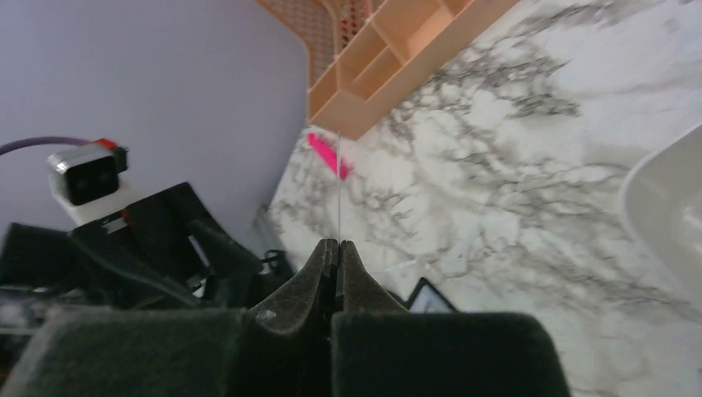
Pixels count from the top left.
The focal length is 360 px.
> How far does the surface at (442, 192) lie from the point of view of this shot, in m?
0.412 m
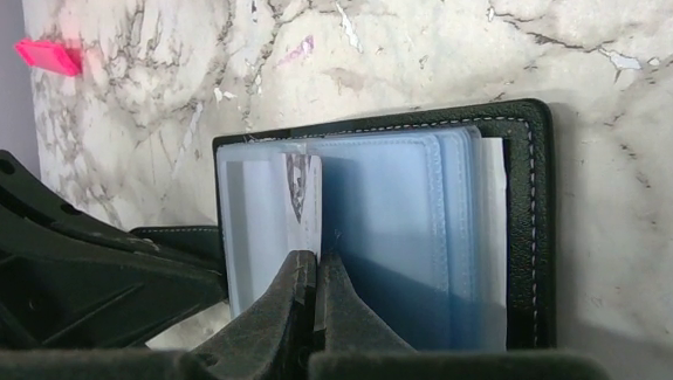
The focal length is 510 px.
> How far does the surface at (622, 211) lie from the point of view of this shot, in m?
0.099 m
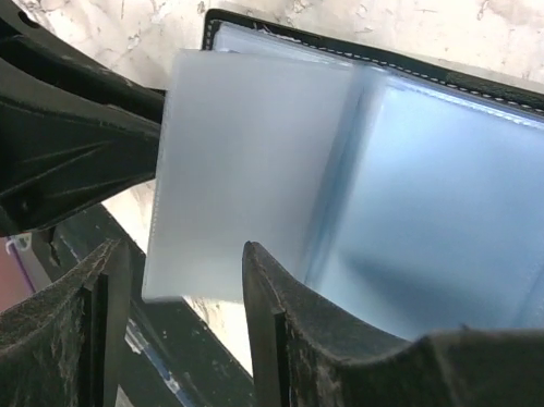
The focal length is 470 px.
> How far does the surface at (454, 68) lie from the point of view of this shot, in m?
0.138 m
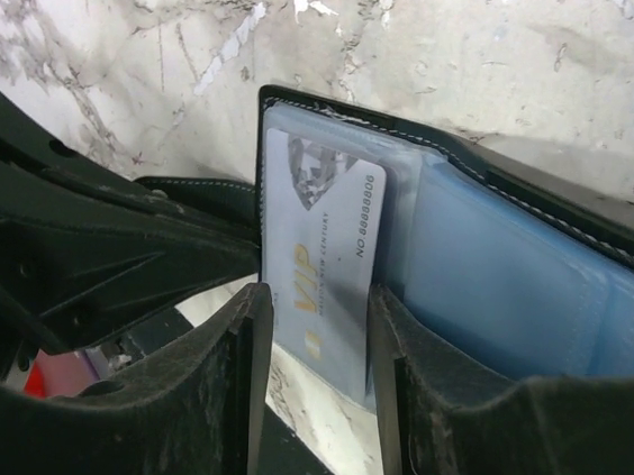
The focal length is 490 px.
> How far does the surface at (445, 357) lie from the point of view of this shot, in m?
0.088 m
